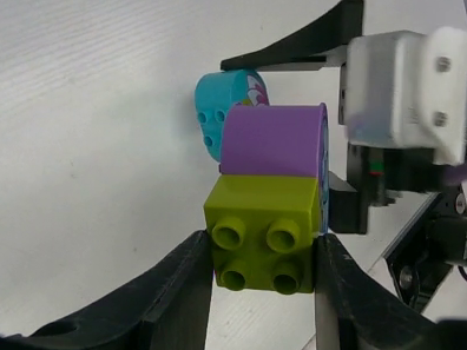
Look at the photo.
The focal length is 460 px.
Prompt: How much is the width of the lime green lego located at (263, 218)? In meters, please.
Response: 0.030 m

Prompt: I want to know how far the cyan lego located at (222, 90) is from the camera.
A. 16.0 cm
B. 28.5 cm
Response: B

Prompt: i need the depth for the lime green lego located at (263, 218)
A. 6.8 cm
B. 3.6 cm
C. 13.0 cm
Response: C

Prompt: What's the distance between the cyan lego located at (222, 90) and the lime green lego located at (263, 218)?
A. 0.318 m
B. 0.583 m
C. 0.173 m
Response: C

